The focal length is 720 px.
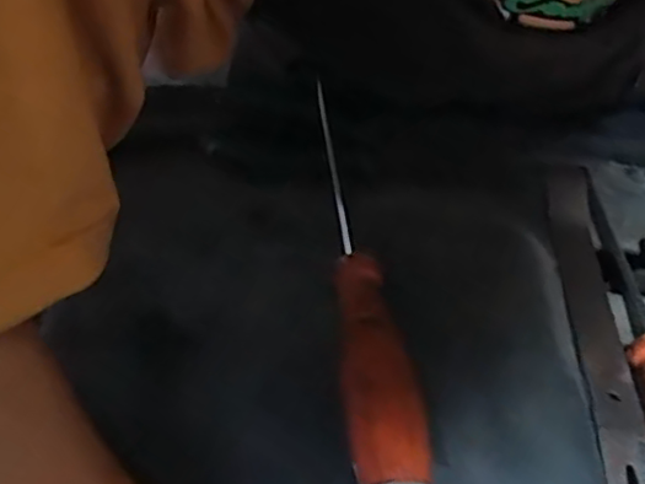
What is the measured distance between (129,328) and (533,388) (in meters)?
0.188

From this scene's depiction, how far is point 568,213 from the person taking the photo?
0.424 meters

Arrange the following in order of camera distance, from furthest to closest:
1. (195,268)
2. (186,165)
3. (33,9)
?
(186,165) → (195,268) → (33,9)

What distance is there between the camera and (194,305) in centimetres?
35.7

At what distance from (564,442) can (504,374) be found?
3.6cm

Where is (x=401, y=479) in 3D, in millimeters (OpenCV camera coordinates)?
(29, 88, 278)

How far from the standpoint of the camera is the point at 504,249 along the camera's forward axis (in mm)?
386

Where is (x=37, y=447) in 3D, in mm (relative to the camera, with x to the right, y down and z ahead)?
(-97, 69, 240)

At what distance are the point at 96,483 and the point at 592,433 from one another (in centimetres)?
20.8

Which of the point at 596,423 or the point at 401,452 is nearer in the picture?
the point at 401,452

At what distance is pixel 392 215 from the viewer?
1.314 feet

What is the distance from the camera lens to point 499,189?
45.3 centimetres

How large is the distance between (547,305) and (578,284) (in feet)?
0.131

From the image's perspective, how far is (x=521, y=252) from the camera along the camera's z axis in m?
0.388

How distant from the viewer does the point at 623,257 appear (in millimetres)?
403

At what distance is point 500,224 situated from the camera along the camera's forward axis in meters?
0.406

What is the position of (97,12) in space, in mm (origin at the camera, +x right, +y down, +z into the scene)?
(-77, -79, 236)

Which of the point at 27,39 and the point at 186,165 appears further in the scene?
the point at 186,165

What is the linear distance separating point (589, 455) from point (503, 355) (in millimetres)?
52

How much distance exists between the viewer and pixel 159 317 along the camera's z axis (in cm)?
35.0

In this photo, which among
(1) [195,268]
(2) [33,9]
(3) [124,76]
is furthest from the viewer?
(1) [195,268]

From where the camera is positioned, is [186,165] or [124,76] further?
[186,165]

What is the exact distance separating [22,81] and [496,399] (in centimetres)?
23.5
